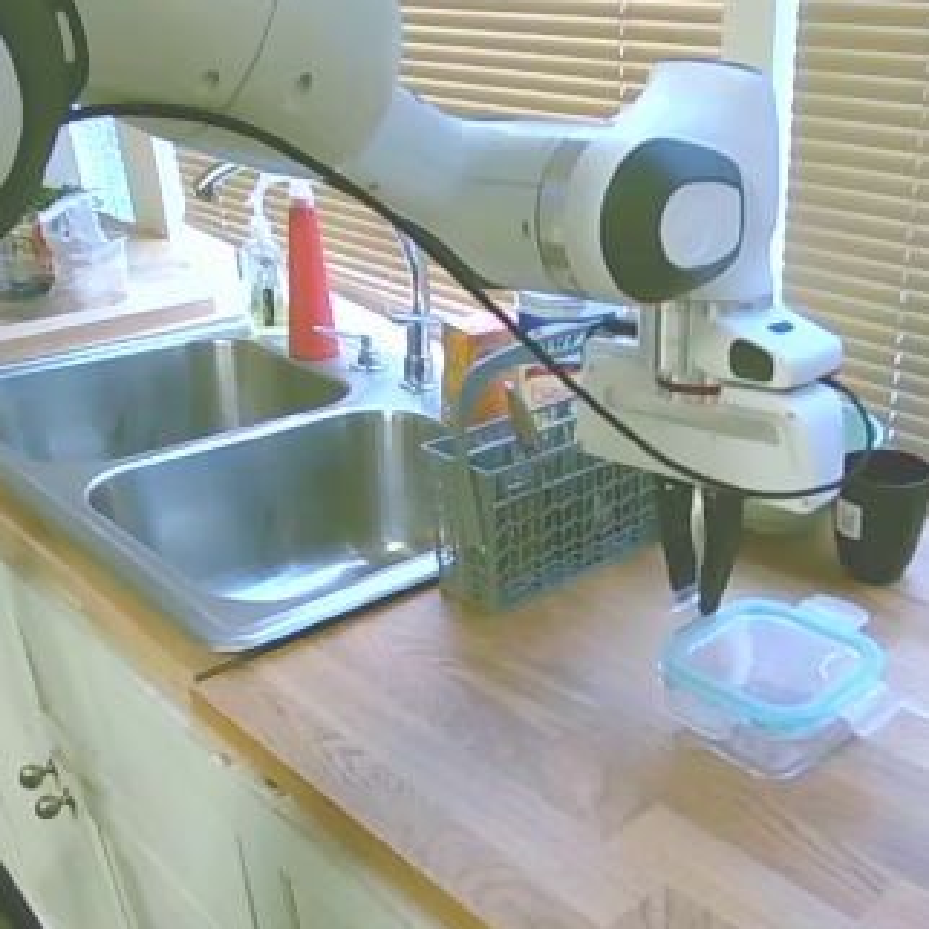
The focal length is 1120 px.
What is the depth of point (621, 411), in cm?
77.0
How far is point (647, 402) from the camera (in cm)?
75.5
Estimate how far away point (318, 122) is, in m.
0.42
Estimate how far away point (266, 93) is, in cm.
40.3
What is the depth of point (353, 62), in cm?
41.6
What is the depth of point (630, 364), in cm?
75.1
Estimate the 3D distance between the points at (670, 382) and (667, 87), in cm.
17.4
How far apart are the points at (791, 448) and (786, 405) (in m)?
0.03
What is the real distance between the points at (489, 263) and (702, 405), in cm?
16.5
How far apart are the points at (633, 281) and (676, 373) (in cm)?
12.3
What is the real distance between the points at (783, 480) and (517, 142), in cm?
25.0
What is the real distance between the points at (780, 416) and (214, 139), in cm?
36.7
